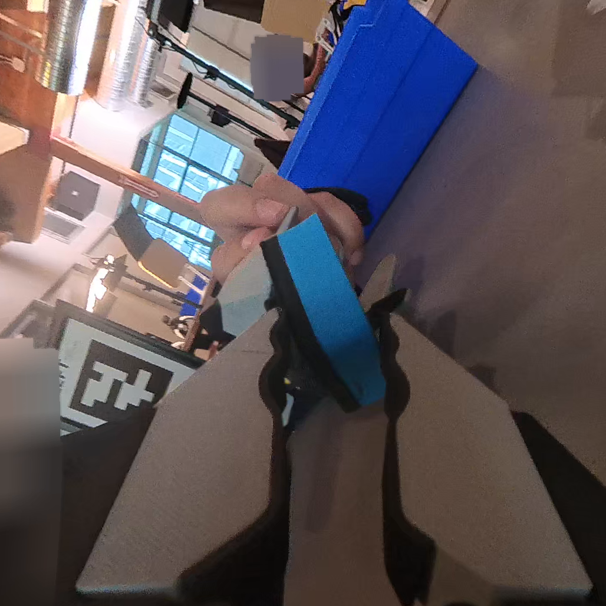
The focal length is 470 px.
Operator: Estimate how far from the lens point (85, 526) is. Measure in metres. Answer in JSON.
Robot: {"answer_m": 0.069}
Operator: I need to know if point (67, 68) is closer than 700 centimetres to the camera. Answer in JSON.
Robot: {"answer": true}
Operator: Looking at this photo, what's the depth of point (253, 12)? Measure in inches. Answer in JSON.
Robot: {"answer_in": 77.3}
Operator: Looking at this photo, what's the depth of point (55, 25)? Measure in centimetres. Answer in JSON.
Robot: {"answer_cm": 436.1}
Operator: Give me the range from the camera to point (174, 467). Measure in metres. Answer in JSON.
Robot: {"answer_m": 0.079}
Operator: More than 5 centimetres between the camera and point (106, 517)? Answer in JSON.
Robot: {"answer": true}
